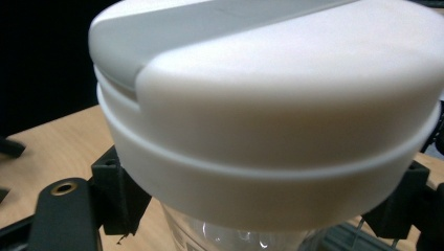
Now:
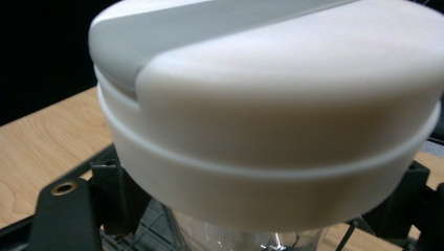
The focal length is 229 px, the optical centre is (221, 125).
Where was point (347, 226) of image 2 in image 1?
hidden
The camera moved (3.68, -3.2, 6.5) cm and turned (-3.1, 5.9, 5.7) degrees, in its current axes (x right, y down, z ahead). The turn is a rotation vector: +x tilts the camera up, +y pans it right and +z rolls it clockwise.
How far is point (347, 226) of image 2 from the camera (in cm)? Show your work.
Same point in image 1: hidden, so can't triangulate
Estimated depth ≈ 23.3 cm
